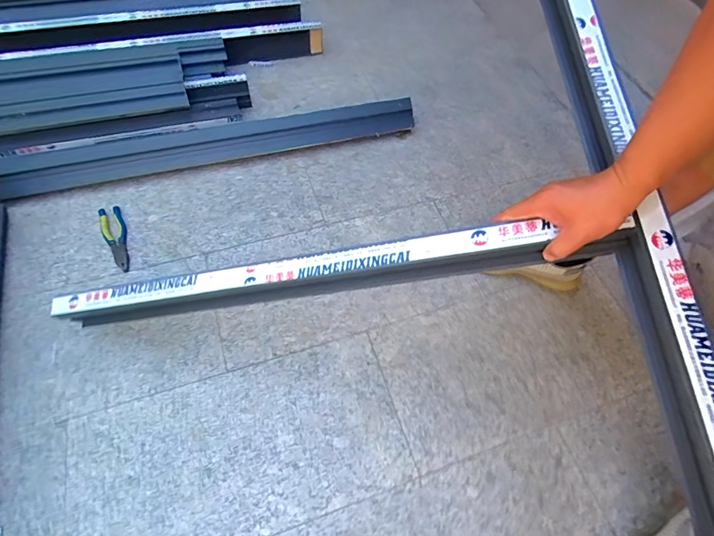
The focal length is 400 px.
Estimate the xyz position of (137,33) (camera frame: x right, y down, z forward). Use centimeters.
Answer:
(-70.5, -75.0, 128.5)

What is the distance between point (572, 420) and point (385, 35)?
4.857 feet

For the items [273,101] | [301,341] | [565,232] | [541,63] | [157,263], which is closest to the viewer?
[565,232]

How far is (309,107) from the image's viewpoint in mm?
1255

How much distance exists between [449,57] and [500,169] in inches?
22.50

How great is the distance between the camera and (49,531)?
67.1 centimetres

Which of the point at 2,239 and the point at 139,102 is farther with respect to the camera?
the point at 139,102

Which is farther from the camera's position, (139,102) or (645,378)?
(139,102)

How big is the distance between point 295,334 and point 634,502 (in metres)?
0.714

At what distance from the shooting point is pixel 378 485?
72.5 cm

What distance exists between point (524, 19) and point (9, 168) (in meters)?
1.717

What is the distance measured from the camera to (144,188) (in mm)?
1060

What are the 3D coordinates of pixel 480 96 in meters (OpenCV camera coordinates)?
(0.405, -0.561, 1.313)

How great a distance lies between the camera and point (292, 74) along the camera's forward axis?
1.353 m

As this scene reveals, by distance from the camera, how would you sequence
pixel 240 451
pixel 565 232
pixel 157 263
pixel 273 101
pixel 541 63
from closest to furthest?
pixel 565 232 → pixel 240 451 → pixel 157 263 → pixel 273 101 → pixel 541 63

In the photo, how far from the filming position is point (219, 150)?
1.080 meters

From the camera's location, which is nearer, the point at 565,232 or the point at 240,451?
the point at 565,232

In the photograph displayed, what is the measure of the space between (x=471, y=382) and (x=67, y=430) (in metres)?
0.786

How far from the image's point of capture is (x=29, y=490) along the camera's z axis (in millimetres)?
699

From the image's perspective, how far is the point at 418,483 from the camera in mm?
730

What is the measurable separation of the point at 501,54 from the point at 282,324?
49.57 inches

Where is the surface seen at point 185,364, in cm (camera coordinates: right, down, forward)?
(-35.2, 19.8, 82.2)

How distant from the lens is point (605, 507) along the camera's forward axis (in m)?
0.729
